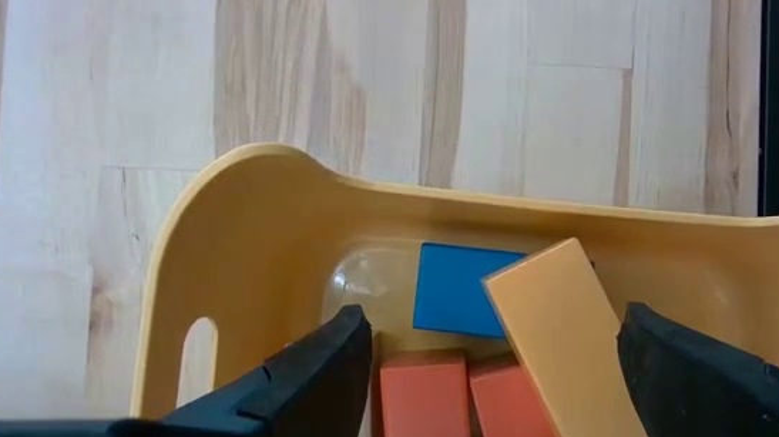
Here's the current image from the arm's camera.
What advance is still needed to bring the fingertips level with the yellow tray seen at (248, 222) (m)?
0.036
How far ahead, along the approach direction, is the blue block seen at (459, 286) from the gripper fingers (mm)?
54
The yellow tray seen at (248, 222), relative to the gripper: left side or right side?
left
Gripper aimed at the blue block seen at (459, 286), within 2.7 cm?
Yes.
